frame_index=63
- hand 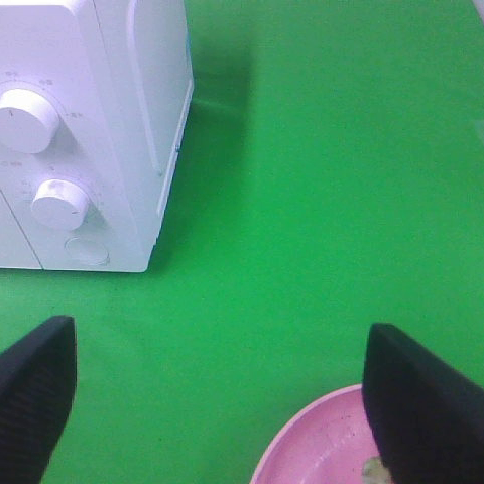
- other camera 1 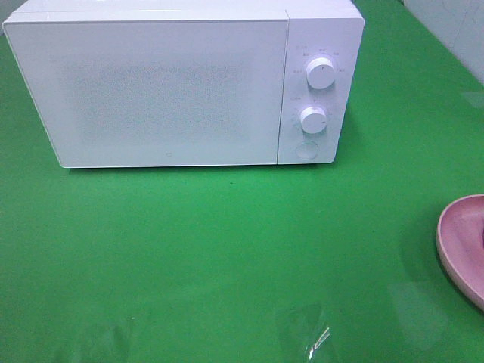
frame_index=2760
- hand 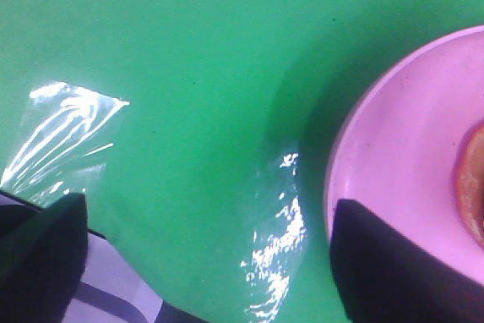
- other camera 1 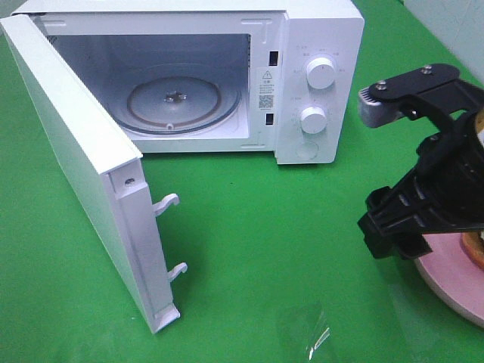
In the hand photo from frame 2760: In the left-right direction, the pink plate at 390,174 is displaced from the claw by 10.6 cm to the right.
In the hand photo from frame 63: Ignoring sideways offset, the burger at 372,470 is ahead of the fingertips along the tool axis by 14.0 cm.
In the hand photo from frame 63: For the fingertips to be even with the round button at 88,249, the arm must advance 26.7 cm.
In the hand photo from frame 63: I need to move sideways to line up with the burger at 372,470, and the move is 9.5 cm to the right.
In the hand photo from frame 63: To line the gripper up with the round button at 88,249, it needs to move 10.3 cm to the left.
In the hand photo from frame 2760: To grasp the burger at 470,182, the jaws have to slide right.
